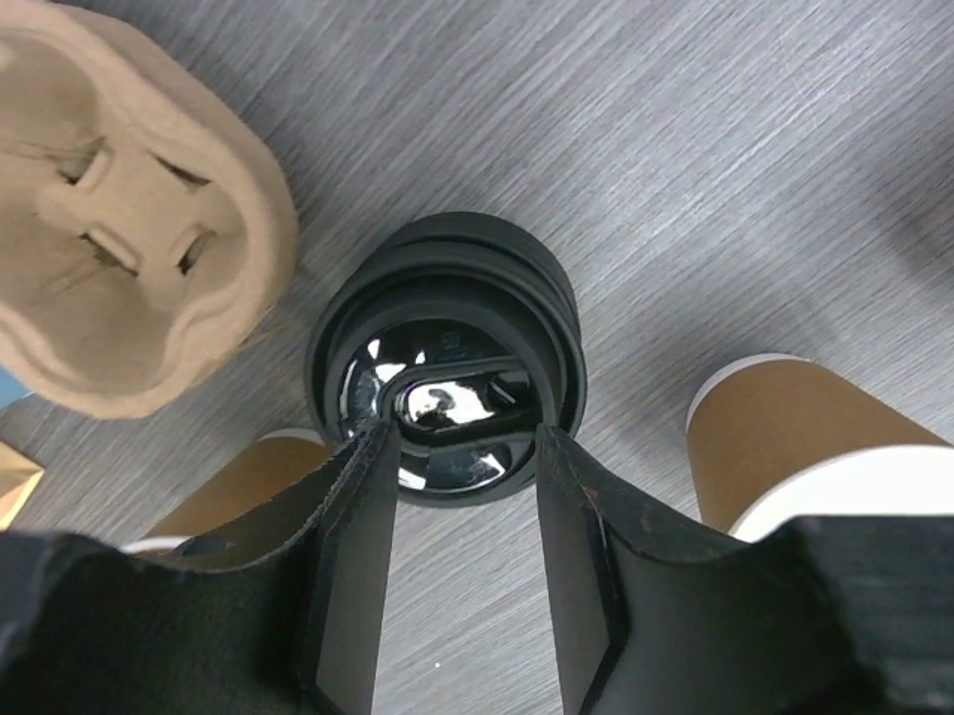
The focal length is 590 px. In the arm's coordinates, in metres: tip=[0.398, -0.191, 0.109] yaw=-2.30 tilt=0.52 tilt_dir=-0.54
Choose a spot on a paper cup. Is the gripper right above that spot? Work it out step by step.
Paper cup: at (772, 416)
Where the gripper would land: (475, 392)
Offset right in the picture: about 0.092 m
Offset up in the picture: about -0.009 m
Picture right, in the arm's axes = (cos(yaw), sin(yaw)) = (cos(-2.30), sin(-2.30)) = (-0.666, -0.746)
Picture up, in the arm's axes = (-sin(yaw), cos(yaw)) = (0.746, -0.666)
Move = offset right * picture right + offset up * picture up = 0.092 * (-0.666, -0.746) + (-0.009) * (0.746, -0.666) = (-0.068, -0.063) m
New position = tip + move = (0.398, -0.191) + (-0.068, -0.063) = (0.330, -0.254) m
Distance to move = sqrt((-0.068)^2 + (-0.063)^2) = 0.093 m
Lined up (within 0.02 m)? 0.093 >= 0.02, so no
